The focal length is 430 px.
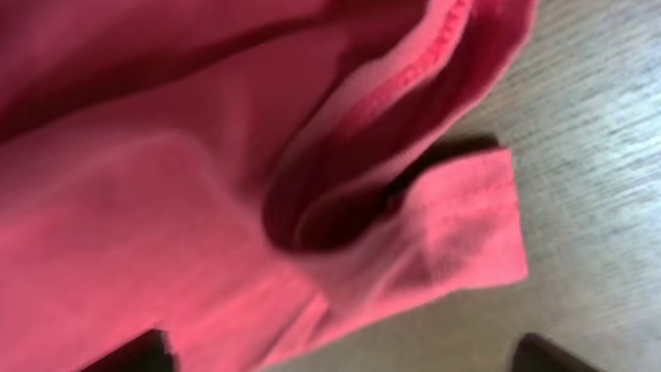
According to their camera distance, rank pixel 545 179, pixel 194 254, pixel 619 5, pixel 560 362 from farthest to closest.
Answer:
pixel 194 254, pixel 545 179, pixel 619 5, pixel 560 362

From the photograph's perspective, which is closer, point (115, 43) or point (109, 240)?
point (115, 43)

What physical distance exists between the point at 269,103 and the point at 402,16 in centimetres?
3.3

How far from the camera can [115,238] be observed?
0.14 m

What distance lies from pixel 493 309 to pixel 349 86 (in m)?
0.09

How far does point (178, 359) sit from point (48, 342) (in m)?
0.05

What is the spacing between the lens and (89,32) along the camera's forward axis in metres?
0.11

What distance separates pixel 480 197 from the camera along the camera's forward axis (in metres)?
0.11

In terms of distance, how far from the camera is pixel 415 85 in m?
0.10

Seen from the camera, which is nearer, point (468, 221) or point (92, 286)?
point (468, 221)

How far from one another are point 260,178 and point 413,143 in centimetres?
3.6

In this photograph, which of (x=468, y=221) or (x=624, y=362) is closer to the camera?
(x=468, y=221)

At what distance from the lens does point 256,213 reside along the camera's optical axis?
0.347 ft

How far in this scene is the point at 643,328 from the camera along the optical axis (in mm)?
136

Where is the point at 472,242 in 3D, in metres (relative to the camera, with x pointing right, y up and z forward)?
(0.039, -0.016, 0.117)

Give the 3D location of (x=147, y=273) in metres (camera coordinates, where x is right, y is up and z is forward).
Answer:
(-0.061, -0.029, 0.144)

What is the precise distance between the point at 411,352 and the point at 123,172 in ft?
0.37

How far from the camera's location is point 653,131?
0.11m

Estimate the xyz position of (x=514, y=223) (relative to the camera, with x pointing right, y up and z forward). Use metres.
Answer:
(0.050, -0.010, 0.115)

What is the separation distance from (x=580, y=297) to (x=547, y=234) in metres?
0.03

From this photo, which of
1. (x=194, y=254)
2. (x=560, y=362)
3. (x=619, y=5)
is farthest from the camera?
(x=194, y=254)

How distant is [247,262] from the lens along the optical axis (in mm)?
137

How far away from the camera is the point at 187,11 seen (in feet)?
0.34
